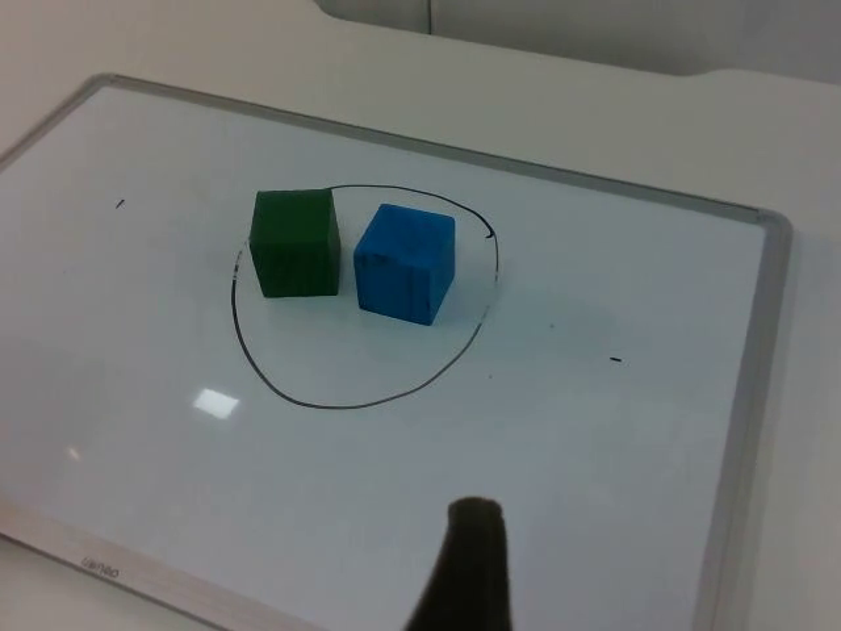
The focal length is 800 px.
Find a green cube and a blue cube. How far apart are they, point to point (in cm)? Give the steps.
Green cube: pixel (293, 242), depth ≈ 48.7 cm
Blue cube: pixel (404, 255), depth ≈ 47.2 cm
Gap in the image plane ≈ 6.8 cm
Depth gap = 48.7 − 47.2 = 1.5 cm
Distance = √(gap in the image plane² + depth gap²) = √(6.8² + 1.5²) = 7.0 cm
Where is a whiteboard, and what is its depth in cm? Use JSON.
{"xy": [599, 406], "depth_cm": 46.1}
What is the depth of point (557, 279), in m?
0.531
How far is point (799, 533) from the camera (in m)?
0.409
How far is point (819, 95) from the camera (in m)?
0.674
